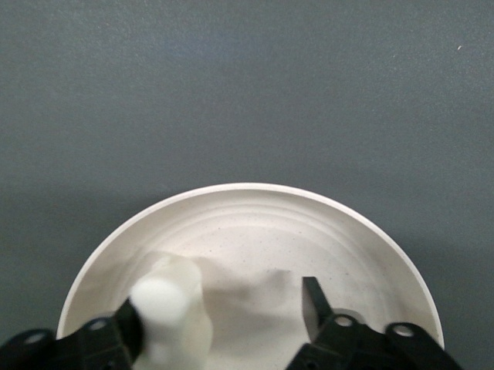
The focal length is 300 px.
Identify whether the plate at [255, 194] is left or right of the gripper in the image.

Right, judging by the image.

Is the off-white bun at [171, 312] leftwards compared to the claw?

Yes.

